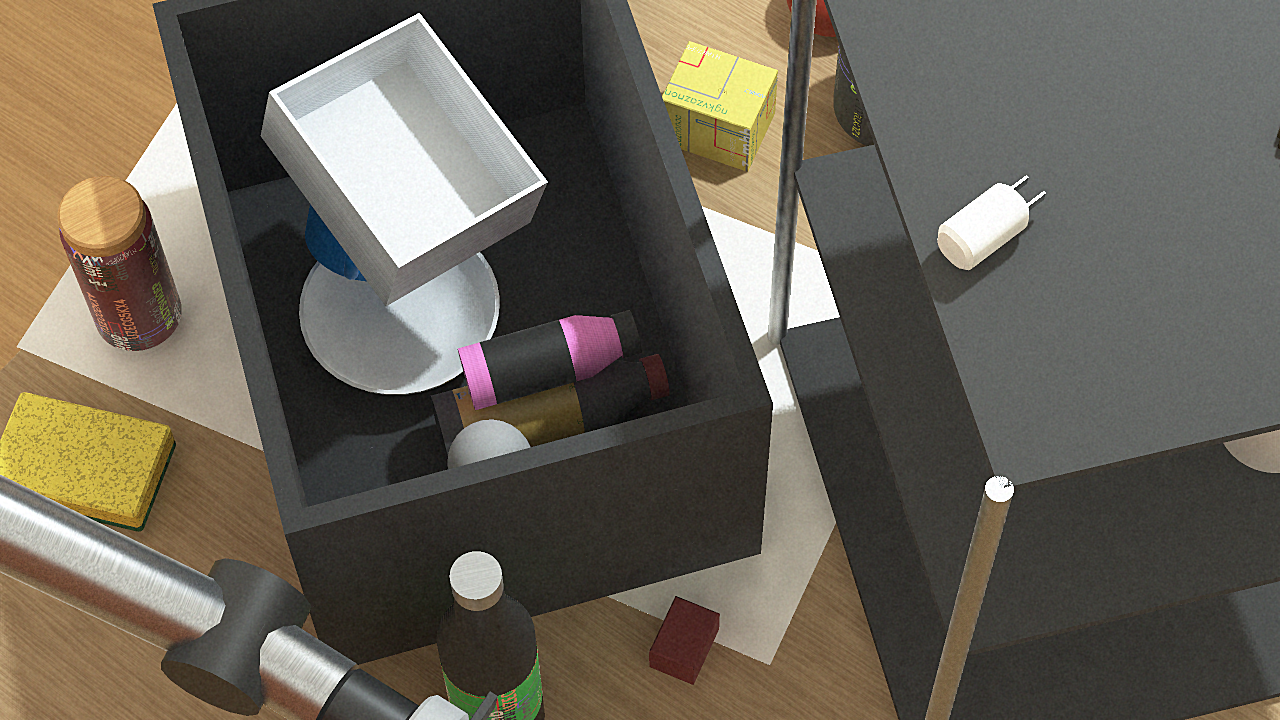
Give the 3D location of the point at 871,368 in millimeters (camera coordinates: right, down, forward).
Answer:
(139, 5, 1505)

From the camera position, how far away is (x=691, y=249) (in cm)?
156.3

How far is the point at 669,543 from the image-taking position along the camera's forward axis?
163.4 cm

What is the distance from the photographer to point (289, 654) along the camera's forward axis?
1.452 meters

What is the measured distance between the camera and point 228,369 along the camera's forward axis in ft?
5.789

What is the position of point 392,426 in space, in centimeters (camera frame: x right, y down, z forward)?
(-17.2, 4.6, 173.8)

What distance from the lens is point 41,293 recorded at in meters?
2.723

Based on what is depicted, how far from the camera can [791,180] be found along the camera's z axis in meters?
1.582

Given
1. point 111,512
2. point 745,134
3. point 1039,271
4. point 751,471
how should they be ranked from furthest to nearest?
1. point 745,134
2. point 111,512
3. point 751,471
4. point 1039,271

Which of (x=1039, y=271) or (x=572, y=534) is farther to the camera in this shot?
(x=572, y=534)

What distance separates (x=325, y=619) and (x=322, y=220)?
28.7 centimetres

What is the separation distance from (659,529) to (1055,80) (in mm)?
429

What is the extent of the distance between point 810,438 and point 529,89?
336 mm

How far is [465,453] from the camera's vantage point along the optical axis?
1.637 m

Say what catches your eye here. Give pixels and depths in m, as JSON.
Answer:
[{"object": "bottle", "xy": [546, 356], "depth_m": 1.655}, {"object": "sponge", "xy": [87, 458], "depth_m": 1.703}]

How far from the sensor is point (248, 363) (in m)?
1.516

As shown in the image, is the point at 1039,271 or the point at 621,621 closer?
the point at 1039,271

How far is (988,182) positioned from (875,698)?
45.9 centimetres
